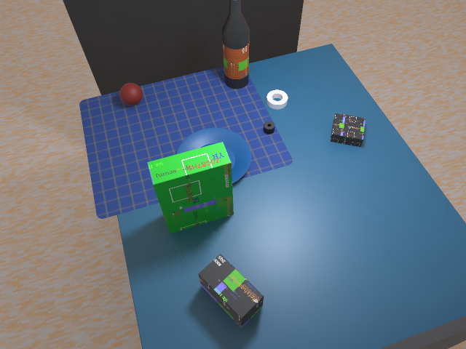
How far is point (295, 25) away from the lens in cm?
156.8

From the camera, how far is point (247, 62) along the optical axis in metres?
1.170

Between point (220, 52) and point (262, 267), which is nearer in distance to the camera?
point (262, 267)

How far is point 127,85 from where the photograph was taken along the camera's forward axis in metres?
1.159

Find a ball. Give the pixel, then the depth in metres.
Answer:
(131, 94), 1.154 metres

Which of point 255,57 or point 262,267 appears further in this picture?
point 255,57

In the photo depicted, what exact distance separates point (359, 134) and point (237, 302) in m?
0.574

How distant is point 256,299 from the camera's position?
2.598ft

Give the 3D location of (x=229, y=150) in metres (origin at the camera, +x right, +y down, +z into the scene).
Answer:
(-0.009, -0.065, 1.094)

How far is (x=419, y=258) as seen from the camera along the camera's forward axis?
2.994 feet

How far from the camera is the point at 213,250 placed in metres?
0.935

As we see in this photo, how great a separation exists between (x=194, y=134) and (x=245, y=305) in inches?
20.13

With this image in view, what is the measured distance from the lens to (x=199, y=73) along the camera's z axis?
1.278 meters

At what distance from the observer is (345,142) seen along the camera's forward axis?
1.098 metres

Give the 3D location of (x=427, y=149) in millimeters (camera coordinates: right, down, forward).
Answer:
(998, -129, 2043)

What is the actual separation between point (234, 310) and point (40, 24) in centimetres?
267.5

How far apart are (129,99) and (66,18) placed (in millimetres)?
1996

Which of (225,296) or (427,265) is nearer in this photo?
(225,296)
